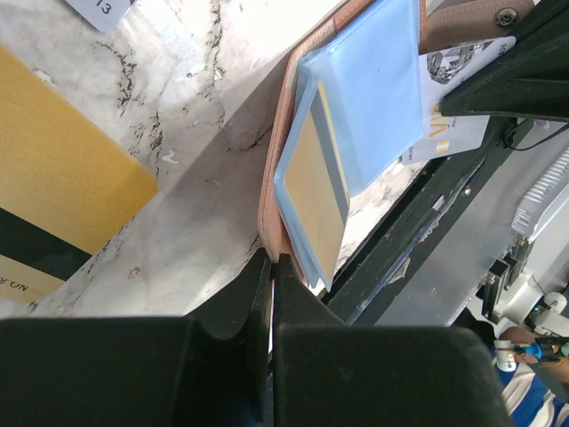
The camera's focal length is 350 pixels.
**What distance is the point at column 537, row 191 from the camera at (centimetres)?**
57.8 cm

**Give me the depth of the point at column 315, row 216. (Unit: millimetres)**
151 mm

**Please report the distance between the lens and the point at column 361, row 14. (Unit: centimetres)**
15.0 cm

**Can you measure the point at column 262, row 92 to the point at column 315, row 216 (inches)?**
2.2 in

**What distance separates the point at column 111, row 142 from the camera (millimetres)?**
112 mm

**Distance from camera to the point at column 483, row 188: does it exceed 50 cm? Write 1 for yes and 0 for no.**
0

